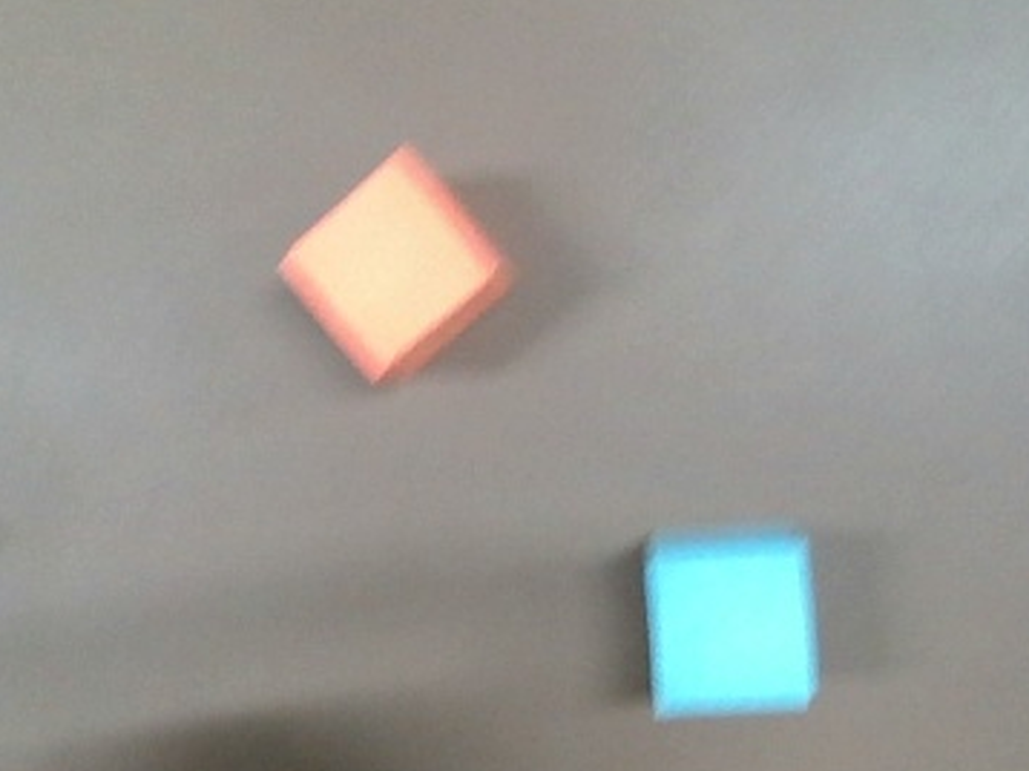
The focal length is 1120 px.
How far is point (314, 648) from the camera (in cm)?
50.1
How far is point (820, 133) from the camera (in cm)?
45.7
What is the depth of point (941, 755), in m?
0.477
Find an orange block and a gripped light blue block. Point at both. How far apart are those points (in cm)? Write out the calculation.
Orange block: pixel (395, 271), depth ≈ 42.5 cm
Gripped light blue block: pixel (734, 625), depth ≈ 42.4 cm
Difference in the image plane ≈ 18.7 cm
Depth difference = 42.5 − 42.4 = 0.1 cm
Straight-line distance = √(difference in the image plane² + depth difference²) = √(18.7² + 0.1²) = 18.7 cm
